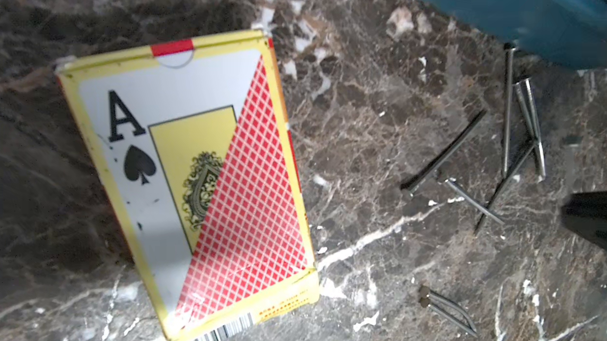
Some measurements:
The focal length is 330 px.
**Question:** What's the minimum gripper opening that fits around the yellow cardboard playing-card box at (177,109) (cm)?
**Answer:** Around 6 cm, I'd say.

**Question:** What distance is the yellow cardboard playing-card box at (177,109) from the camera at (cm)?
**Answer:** I'd estimate 11 cm.

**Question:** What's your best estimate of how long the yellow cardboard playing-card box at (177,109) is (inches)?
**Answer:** It measures roughly 4 in.

